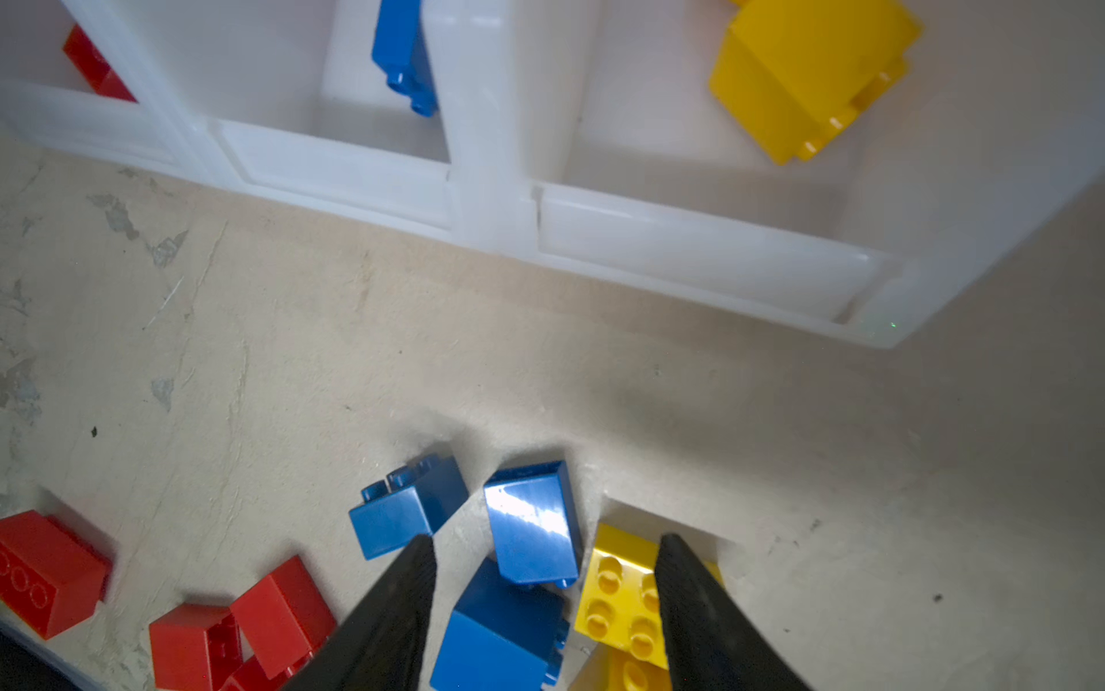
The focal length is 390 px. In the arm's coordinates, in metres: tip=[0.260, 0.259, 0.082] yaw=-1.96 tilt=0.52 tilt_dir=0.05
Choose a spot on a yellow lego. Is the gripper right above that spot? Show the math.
Yellow lego: pixel (619, 603)
Where the gripper would land: (581, 469)
Offset right in the picture ~ 0.016 m
Offset up in the picture ~ -0.040 m
Picture right, in the arm's axes = (cos(yaw), sin(yaw)) = (cos(-1.96), sin(-1.96)) = (-0.379, -0.925)
Picture up, in the arm's axes = (-sin(yaw), cos(yaw)) = (0.925, -0.379)
Move = offset right * picture right + offset up * picture up = 0.016 * (-0.379, -0.925) + (-0.040) * (0.925, -0.379) = (-0.043, 0.000) m
Target = tip + move = (0.260, 0.259) + (-0.043, 0.000) = (0.217, 0.259) m
Distance to move = sqrt((-0.043)**2 + 0.000**2) = 0.043 m
Lined up (within 0.02 m)? 0.043 >= 0.02, so no
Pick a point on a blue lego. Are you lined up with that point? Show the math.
Blue lego: pixel (531, 505)
Where the gripper would land: (581, 469)
Offset right in the picture ~ -0.017 m
Offset up in the picture ~ -0.010 m
Picture right, in the arm's axes = (cos(yaw), sin(yaw)) = (cos(-1.96), sin(-1.96)) = (-0.379, -0.925)
Picture up, in the arm's axes = (-sin(yaw), cos(yaw)) = (0.925, -0.379)
Move = offset right * picture right + offset up * picture up = -0.017 * (-0.379, -0.925) + (-0.010) * (0.925, -0.379) = (-0.003, 0.020) m
Target = tip + move = (0.260, 0.259) + (-0.003, 0.020) = (0.257, 0.279) m
Distance to move = sqrt((-0.003)**2 + 0.020**2) = 0.02022 m
Lined up (within 0.02 m)? 0.02022 >= 0.02, so no
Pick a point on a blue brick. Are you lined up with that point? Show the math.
Blue brick: pixel (412, 502)
Where the gripper would land: (581, 469)
Offset right in the picture ~ -0.060 m
Offset up in the picture ~ -0.006 m
Picture right, in the arm's axes = (cos(yaw), sin(yaw)) = (cos(-1.96), sin(-1.96)) = (-0.379, -0.925)
Picture up, in the arm's axes = (-sin(yaw), cos(yaw)) = (0.925, -0.379)
Move = offset right * picture right + offset up * picture up = -0.060 * (-0.379, -0.925) + (-0.006) * (0.925, -0.379) = (0.017, 0.058) m
Target = tip + move = (0.260, 0.259) + (0.017, 0.058) = (0.277, 0.317) m
Distance to move = sqrt(0.017**2 + 0.058**2) = 0.060 m
Lined up (within 0.02 m)? 0.060 >= 0.02, so no
